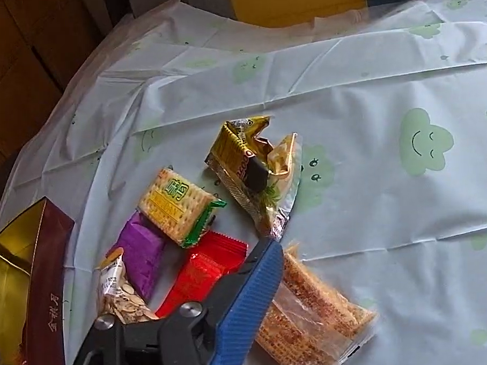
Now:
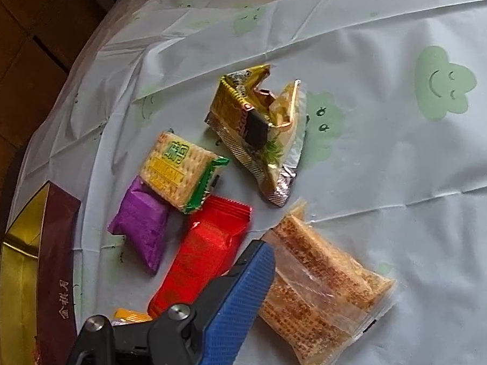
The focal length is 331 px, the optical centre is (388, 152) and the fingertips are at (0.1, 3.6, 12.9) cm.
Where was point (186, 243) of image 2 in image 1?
[184, 273]
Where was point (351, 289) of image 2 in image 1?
[338, 319]
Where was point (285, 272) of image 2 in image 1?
[279, 302]
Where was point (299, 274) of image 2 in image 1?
[292, 304]
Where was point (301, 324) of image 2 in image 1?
[292, 348]
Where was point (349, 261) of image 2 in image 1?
[337, 295]
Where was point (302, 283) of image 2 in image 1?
[295, 312]
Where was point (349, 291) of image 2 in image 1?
[337, 321]
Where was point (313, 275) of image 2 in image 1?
[305, 306]
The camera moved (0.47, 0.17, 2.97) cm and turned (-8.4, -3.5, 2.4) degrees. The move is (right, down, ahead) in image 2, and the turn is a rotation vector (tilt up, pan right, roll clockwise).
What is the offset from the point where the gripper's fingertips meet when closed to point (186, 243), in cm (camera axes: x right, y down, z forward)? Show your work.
Same point in image 1: (184, 273)
Lens distortion: too large to triangulate
Depth by eye ≈ 19.6 cm
Right of the camera ≈ -14.3 cm
Down from the camera ≈ 6.4 cm
Offset = (right, down, depth) - fingertips = (-14.3, 6.4, 19.6) - (0.1, 3.6, 12.9) = (-14.4, 2.8, 6.7) cm
Between the fingers? no
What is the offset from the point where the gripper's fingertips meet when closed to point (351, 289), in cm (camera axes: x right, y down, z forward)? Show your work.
Same point in image 1: (338, 319)
Lens distortion: too large to triangulate
Depth by eye ≈ 16.1 cm
Right of the camera ≈ -1.9 cm
Down from the camera ≈ 7.2 cm
Offset = (right, down, depth) - fingertips = (-1.9, 7.2, 16.1) - (0.1, 3.6, 12.9) = (-2.0, 3.6, 3.2) cm
Between the fingers? no
